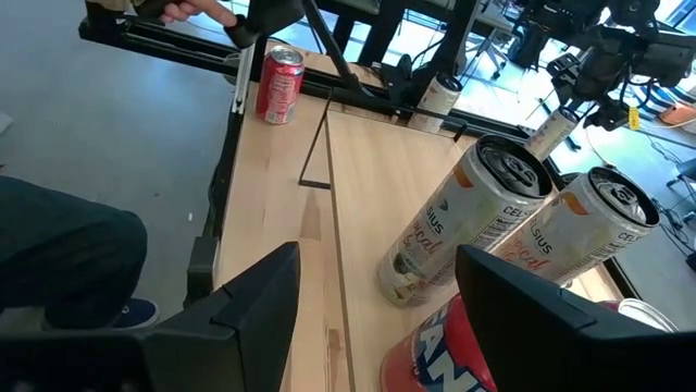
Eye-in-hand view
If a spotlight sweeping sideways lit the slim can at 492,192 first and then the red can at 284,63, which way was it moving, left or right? left
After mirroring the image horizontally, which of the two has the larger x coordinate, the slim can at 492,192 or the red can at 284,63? the red can
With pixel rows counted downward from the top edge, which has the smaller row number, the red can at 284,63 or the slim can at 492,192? the red can
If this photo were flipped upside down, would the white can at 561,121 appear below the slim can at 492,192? yes
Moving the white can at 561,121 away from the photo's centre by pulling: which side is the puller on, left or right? right
